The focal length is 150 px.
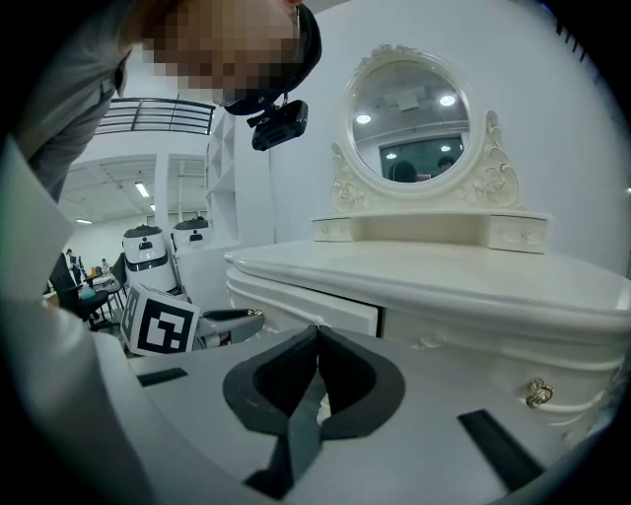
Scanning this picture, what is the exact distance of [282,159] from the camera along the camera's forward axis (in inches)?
32.57

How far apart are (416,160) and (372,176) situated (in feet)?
0.553

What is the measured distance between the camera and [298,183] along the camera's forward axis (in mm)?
776

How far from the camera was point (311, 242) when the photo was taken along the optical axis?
558 mm

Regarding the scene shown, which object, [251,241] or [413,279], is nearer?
[413,279]

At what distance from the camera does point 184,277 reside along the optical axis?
602 mm

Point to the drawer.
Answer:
(335, 308)

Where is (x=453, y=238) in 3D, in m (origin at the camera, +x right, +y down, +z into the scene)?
(0.393, -0.046, 0.347)

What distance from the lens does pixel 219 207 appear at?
4.095ft

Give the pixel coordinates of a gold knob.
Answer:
(539,392)

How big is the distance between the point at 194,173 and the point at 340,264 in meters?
3.935

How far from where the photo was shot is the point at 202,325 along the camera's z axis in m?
0.158

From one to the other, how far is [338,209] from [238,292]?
0.484m

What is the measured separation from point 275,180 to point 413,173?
2.613ft

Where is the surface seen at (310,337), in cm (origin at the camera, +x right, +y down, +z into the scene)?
(-0.6, 5.7, 9.4)

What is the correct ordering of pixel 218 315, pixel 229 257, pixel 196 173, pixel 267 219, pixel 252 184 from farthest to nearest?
pixel 196 173
pixel 267 219
pixel 252 184
pixel 229 257
pixel 218 315

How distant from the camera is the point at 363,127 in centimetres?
49.5

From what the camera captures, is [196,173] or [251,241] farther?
[196,173]

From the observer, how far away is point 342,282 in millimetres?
172
